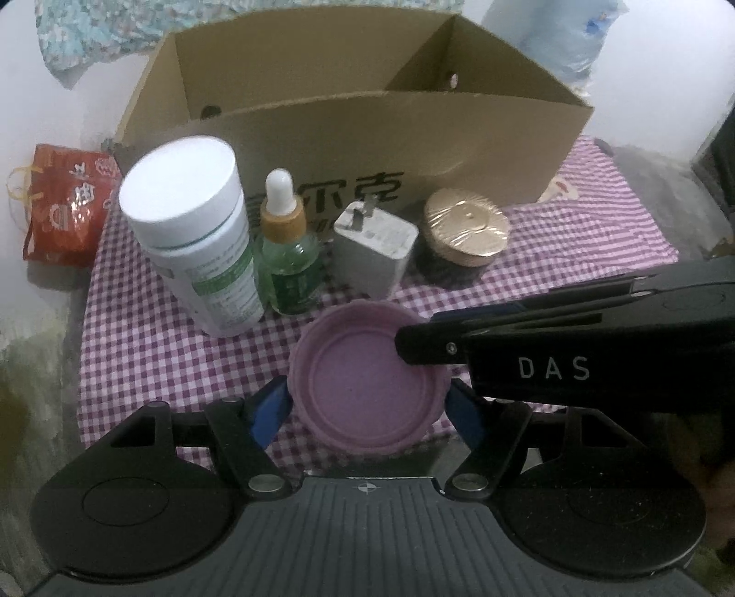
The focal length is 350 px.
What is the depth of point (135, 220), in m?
0.100
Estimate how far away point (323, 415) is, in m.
0.134
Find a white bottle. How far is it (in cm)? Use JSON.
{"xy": [182, 199], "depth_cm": 10.4}
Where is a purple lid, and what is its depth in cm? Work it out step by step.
Location: (361, 401)
Opposite edges: (331, 308), (401, 449)
Size in the image = sqrt((401 - 331)^2 + (449 - 308)^2) = 157 px
Actual size ≈ 6.3 cm
Distance = focal length * actual size / size in the image = 350 * 6.3 / 157 = 14.0 cm
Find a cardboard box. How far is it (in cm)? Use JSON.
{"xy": [294, 69], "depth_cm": 28.7}
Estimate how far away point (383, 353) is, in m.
0.142
